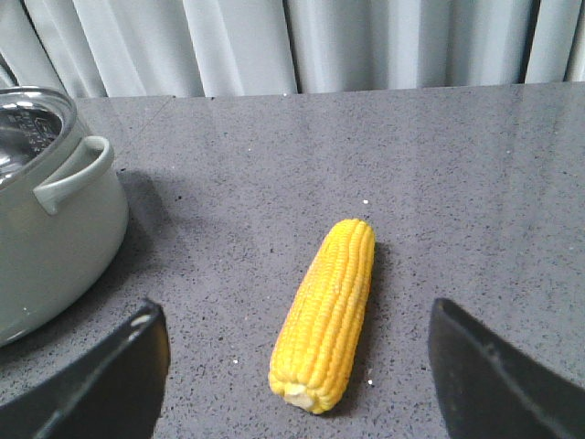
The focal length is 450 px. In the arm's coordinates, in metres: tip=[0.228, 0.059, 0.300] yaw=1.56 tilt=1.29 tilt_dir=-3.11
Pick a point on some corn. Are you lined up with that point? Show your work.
Corn: at (312, 361)
Where the gripper would land if it went straight down: below the image
Error right in the image ≈ -0.013 m
Error up in the image ≈ 0.084 m
Image right, in the arm's axes = (cos(yaw), sin(yaw)) = (cos(1.56), sin(1.56)) = (0.011, 1.000)
Image up, in the arm's axes = (-sin(yaw), cos(yaw)) = (-1.000, 0.011)
Move = error right · image right + error up · image up = -0.013 · (0.011, 1.000) + 0.084 · (-1.000, 0.011) = (-0.084, -0.012) m
New position = tip + move = (0.228, 0.059) + (-0.084, -0.012) = (0.144, 0.047) m
Length of the move = √((-0.084)² + (-0.012)²) = 0.085 m
Lined up (within 0.02 m)? 0.085 ≥ 0.02, so no
